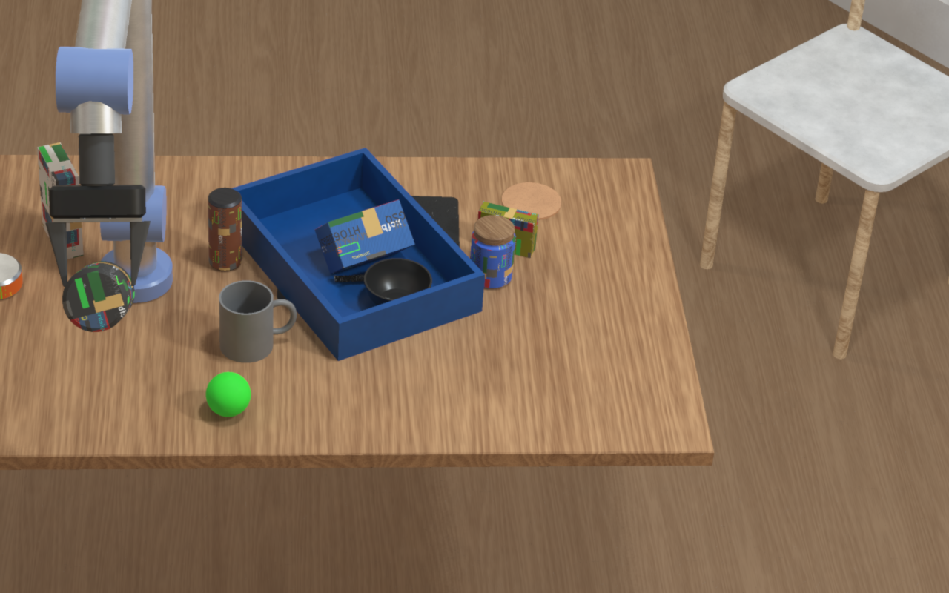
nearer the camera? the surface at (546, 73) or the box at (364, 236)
The box at (364, 236).

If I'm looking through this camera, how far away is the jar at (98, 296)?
Approx. 316 cm.

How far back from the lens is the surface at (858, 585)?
Approx. 446 cm.

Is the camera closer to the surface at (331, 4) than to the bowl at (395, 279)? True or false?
False.

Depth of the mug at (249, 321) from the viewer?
Approx. 362 cm.

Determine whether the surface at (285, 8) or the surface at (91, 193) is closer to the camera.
The surface at (91, 193).

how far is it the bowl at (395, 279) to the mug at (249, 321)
Approx. 30 cm.

